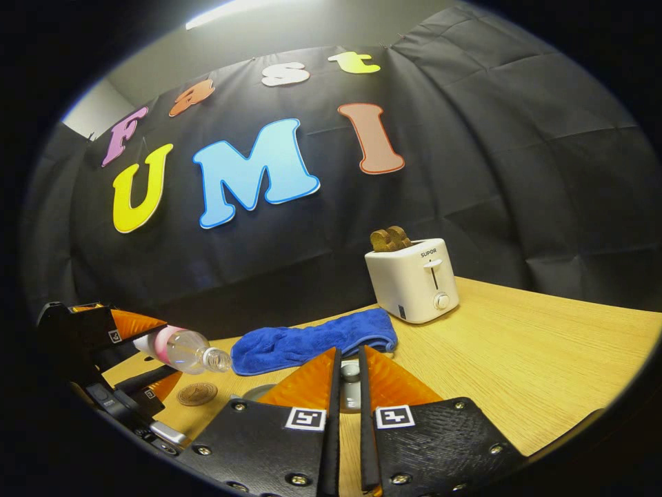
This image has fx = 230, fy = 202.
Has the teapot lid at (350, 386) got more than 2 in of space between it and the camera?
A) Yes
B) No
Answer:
A
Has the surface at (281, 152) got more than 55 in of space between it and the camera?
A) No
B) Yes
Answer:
A
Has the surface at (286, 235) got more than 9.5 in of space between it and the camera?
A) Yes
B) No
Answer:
A
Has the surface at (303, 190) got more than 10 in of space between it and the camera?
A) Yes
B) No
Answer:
A
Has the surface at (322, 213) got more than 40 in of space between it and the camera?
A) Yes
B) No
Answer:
B
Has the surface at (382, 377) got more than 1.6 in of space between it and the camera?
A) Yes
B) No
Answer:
A
